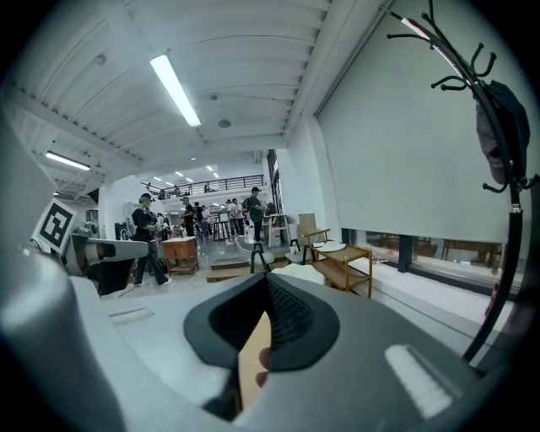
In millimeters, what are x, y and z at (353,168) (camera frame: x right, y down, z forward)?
(987, -476, 1226)

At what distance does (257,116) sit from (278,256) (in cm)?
267.1

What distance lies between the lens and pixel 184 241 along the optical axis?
2.226 m

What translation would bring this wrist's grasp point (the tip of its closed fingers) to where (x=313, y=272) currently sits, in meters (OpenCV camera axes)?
(0.482, 0.564, 1.055)

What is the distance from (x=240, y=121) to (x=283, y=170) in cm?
171.1

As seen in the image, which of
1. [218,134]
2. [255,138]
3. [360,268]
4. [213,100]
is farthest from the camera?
[255,138]

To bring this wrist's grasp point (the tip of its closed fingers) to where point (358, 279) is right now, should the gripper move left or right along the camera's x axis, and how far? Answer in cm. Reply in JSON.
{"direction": "right", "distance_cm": 72.3}

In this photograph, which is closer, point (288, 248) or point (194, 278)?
point (194, 278)

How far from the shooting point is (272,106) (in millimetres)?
1817

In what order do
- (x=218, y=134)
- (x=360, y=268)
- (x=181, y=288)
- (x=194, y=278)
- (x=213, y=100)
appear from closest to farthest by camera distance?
(x=360, y=268) → (x=213, y=100) → (x=181, y=288) → (x=194, y=278) → (x=218, y=134)

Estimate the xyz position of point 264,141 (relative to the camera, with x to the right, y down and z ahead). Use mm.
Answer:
(-34, -1602, 2728)

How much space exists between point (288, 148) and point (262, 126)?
766 mm

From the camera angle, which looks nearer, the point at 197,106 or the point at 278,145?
the point at 197,106

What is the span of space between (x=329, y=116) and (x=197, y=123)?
188.1 cm

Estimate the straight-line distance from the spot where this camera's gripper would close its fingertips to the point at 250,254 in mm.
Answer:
1608

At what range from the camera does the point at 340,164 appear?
1441mm

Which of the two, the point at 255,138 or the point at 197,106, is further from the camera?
the point at 255,138

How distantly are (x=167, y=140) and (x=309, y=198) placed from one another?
3.022 m

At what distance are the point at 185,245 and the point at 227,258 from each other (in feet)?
3.007

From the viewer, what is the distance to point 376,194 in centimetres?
98.3

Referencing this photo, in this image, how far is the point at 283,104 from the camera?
70.19 inches

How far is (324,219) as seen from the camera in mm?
1688

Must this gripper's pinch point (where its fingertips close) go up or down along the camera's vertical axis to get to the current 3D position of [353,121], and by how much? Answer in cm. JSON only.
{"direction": "up", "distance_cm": 102.5}

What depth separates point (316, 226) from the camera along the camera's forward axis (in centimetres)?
192.3

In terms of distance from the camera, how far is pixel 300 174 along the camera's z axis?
7.596 feet

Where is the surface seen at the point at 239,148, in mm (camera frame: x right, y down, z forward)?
(-605, -1395, 2681)

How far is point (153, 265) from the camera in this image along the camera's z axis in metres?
1.708
